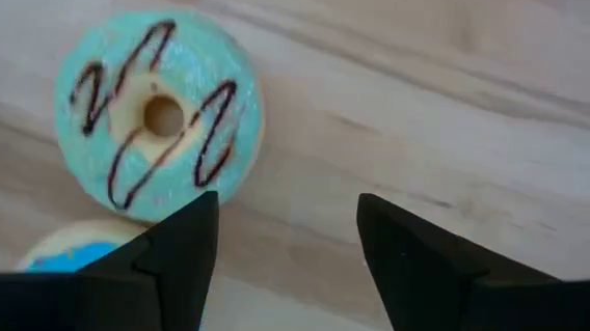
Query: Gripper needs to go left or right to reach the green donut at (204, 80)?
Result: left
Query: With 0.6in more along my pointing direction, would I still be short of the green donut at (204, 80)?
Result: Yes.
